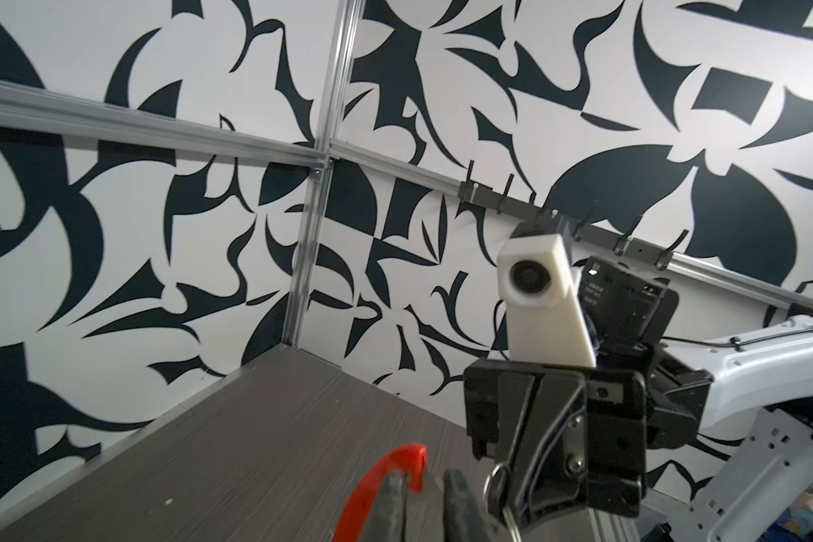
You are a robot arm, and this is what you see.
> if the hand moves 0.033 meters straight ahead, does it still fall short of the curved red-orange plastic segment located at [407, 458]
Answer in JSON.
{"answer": true}
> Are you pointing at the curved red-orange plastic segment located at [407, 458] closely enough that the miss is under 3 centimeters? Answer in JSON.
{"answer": false}
